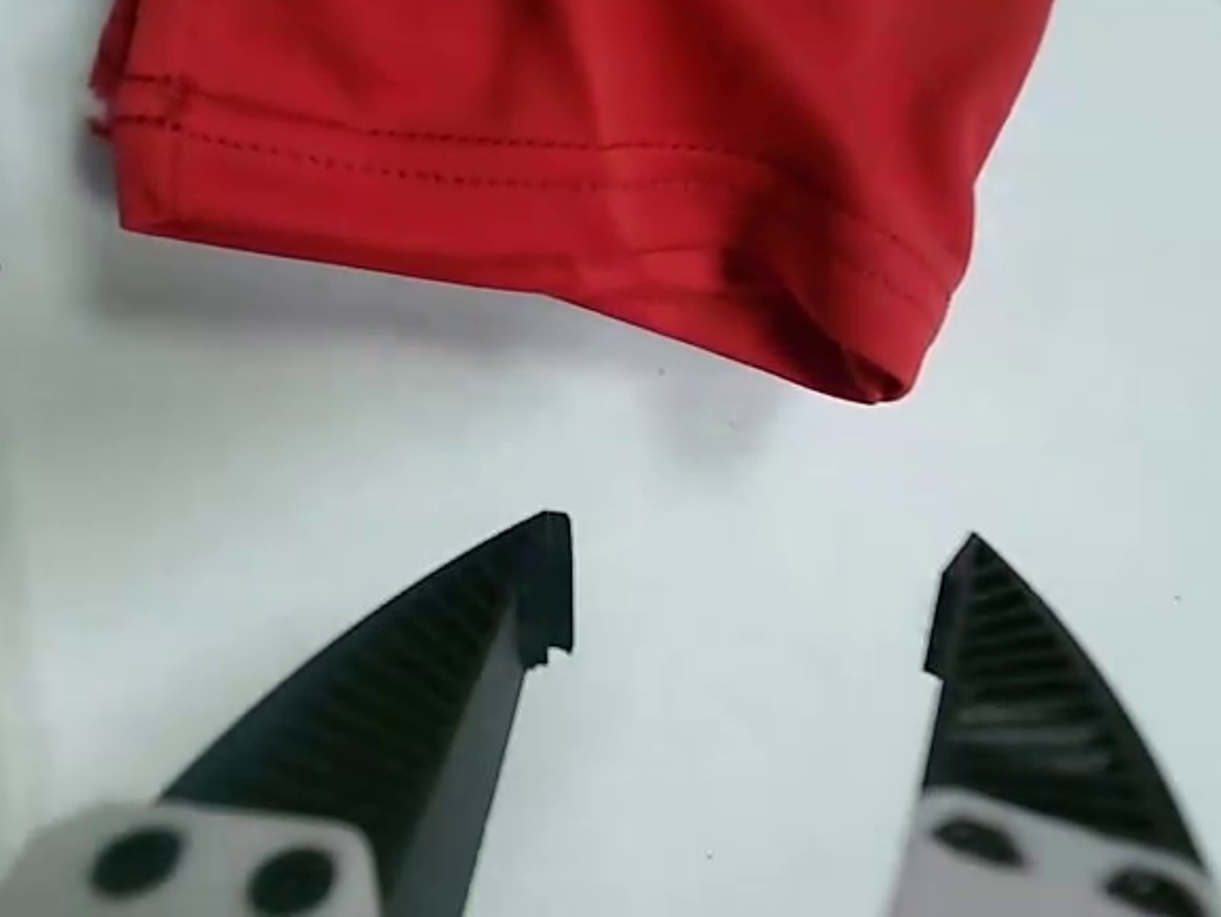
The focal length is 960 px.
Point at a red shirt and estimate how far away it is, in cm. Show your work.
Pixel: (558, 51)
Edges: (113, 153), (989, 153)
Apparent span = 989 - 113 = 876 px
Real span ≈ 13.1 cm
Depth = focal length × real span / apparent span = 960 × 13.1 / 876 = 14.4 cm
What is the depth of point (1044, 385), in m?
0.201
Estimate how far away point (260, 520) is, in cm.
16.5
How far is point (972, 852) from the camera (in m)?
0.074
